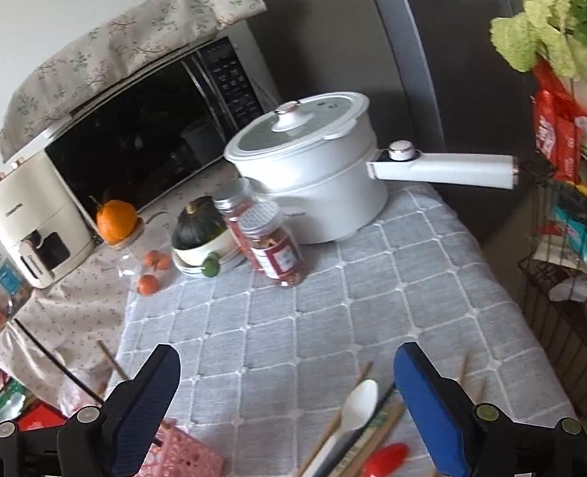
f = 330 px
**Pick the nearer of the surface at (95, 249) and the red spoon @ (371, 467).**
Comparing the surface at (95, 249) and the red spoon @ (371, 467), the smaller distance from the camera belongs to the red spoon @ (371, 467).

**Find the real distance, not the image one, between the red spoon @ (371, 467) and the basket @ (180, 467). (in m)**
The estimated distance from the basket @ (180, 467) to the red spoon @ (371, 467) is 0.171 metres.

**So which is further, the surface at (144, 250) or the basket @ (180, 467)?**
Comparing how far the surface at (144, 250) and the basket @ (180, 467) are from the camera, the farther is the surface at (144, 250).

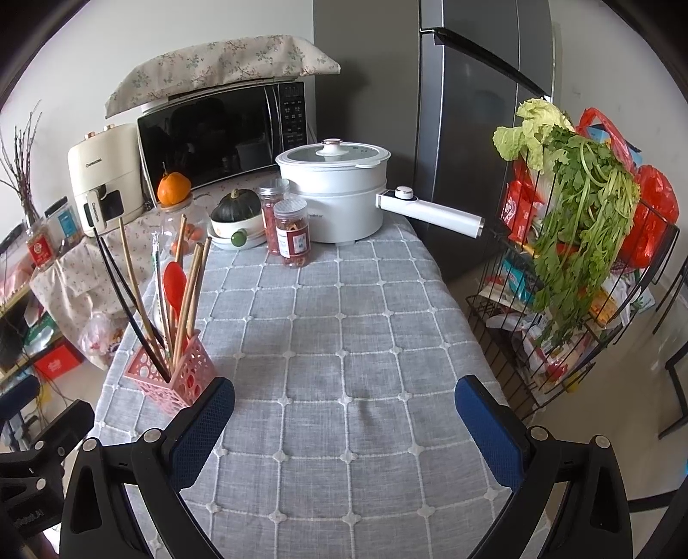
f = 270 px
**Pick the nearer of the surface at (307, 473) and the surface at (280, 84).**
Comparing the surface at (307, 473) and the surface at (280, 84), the smaller distance from the camera belongs to the surface at (307, 473).

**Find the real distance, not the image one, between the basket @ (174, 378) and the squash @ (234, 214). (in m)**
The estimated distance from the squash @ (234, 214) to the basket @ (174, 378) is 0.391 metres.

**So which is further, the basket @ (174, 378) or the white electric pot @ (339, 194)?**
Comparing how far the basket @ (174, 378) and the white electric pot @ (339, 194) are from the camera, the farther is the white electric pot.

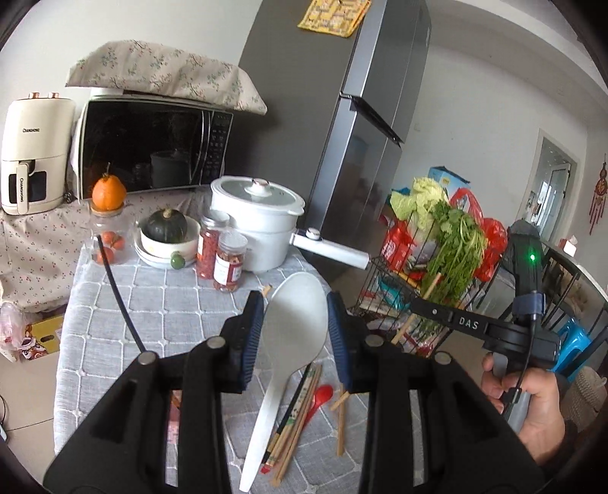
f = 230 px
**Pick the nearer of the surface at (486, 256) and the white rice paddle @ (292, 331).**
Comparing the surface at (486, 256) and the white rice paddle @ (292, 331), the smaller distance from the camera belongs to the white rice paddle @ (292, 331).

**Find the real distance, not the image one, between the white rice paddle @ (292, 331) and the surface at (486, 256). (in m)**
The estimated distance from the surface at (486, 256) to the white rice paddle @ (292, 331) is 0.442 metres.

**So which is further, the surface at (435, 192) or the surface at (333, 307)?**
Comparing how far the surface at (435, 192) and the surface at (333, 307) are from the camera, the farther is the surface at (435, 192).

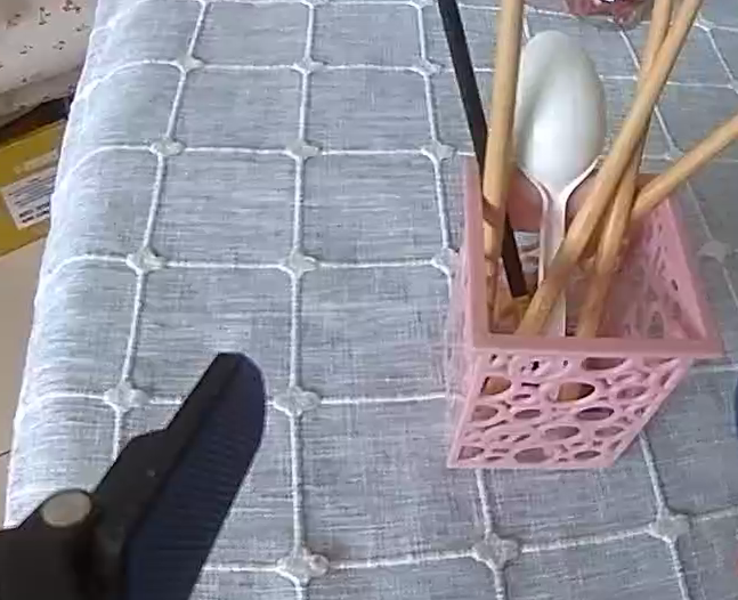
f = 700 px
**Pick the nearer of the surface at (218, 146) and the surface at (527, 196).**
Comparing the surface at (218, 146) and the surface at (527, 196), the smaller distance from the camera belongs to the surface at (527, 196).

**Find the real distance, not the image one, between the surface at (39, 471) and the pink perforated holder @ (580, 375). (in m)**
The estimated distance from the pink perforated holder @ (580, 375) to the surface at (39, 471) is 0.211 metres.

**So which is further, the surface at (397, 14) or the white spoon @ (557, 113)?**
Comparing how far the surface at (397, 14) and the white spoon @ (557, 113) are from the camera, the farther is the surface at (397, 14).

